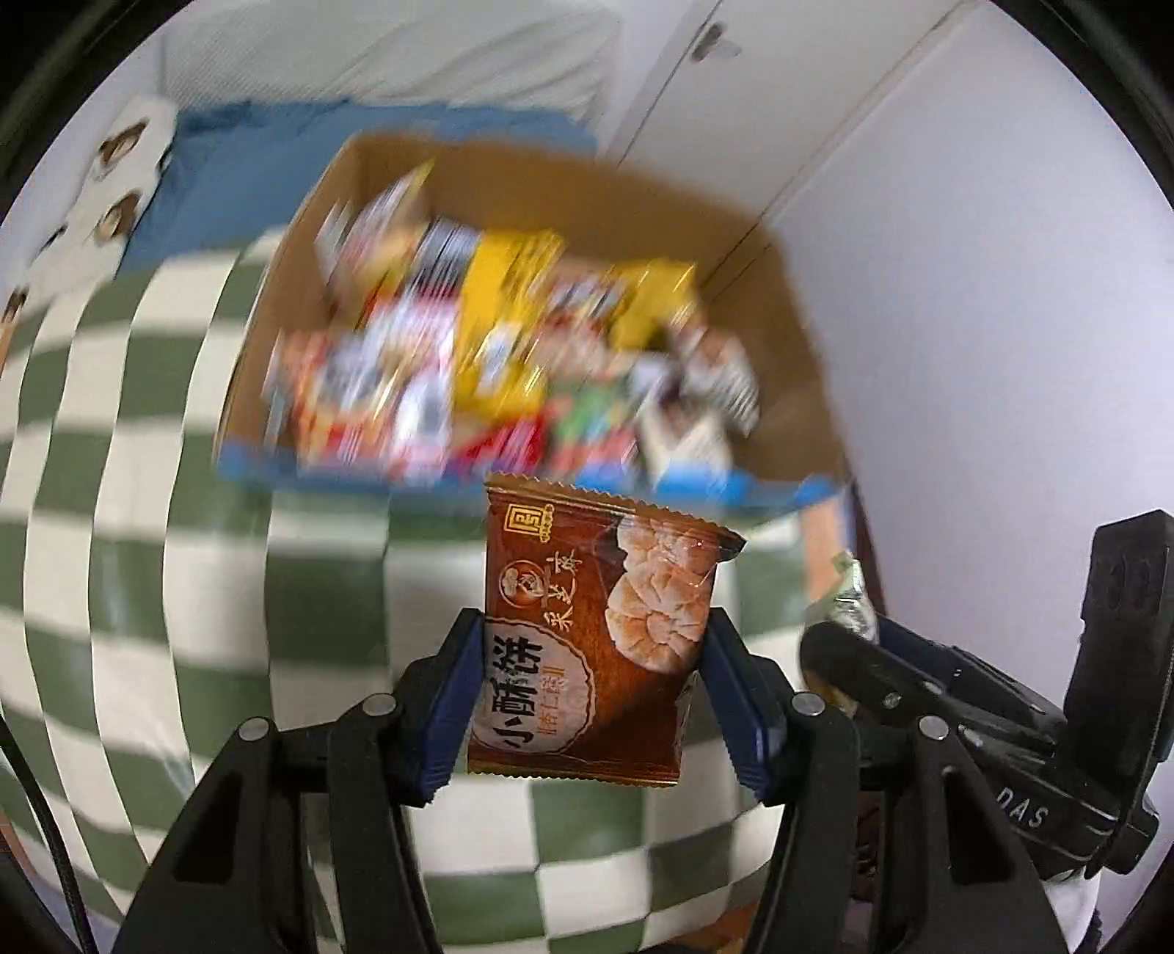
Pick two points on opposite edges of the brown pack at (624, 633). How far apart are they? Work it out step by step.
Physical size ≈ 5.2 cm
Endpoints: (487, 623), (700, 639)
Size in the image = √((700 - 487)² + (639 - 623)²) = 214 px
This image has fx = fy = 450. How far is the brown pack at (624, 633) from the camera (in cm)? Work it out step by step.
Depth = focal length · physical size / size in the image = 450 · 5.2 / 214 = 10.9 cm
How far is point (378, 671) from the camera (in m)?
0.24
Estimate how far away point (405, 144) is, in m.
0.23
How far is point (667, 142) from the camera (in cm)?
135.2
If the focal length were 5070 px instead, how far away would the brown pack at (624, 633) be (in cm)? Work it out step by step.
Depth = focal length · physical size / size in the image = 5070 · 5.2 / 214 = 123.2 cm
